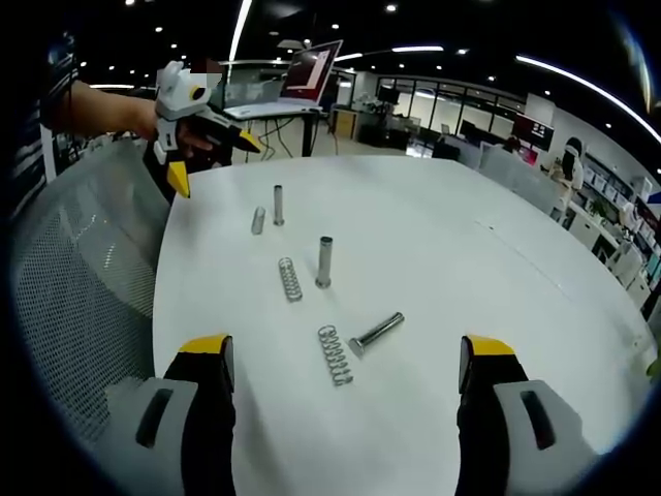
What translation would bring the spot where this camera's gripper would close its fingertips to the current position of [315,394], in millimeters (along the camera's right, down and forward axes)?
(-22, 49, 10)

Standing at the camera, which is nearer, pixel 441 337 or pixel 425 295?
pixel 441 337

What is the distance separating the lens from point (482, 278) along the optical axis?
0.863ft

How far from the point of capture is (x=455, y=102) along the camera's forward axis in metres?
3.93

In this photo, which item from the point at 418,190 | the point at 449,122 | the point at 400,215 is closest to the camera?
the point at 400,215

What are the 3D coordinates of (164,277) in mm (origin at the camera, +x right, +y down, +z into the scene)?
(-208, 37, 199)

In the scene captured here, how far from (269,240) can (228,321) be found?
132mm

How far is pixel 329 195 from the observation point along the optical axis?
0.41m

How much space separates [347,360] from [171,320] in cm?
17.2

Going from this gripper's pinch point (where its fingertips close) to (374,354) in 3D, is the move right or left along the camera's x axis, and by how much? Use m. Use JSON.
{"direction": "right", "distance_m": 0.026}

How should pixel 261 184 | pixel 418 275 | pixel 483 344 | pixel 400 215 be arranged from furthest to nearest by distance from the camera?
pixel 261 184, pixel 400 215, pixel 418 275, pixel 483 344

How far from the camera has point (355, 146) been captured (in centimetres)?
425.3

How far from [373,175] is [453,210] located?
0.23m

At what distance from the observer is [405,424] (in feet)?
0.39

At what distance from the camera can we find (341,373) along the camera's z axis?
152 millimetres

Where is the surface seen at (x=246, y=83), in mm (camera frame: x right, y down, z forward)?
(-2182, -3834, 3755)

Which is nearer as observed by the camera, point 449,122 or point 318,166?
point 318,166

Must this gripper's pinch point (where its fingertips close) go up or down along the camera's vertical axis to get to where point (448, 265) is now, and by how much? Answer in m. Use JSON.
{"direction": "up", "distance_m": 0.035}

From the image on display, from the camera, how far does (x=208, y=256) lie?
239 mm

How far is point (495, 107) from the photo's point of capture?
3.32 meters

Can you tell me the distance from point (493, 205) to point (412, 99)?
18.531 ft

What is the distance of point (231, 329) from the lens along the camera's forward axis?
16.9 centimetres

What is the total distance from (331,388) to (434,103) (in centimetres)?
602.7

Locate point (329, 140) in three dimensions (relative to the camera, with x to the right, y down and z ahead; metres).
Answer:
(-0.194, -2.262, 4.292)

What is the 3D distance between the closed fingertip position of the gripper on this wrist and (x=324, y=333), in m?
0.06

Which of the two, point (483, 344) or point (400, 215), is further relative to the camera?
point (400, 215)

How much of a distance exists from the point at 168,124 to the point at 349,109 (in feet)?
17.02
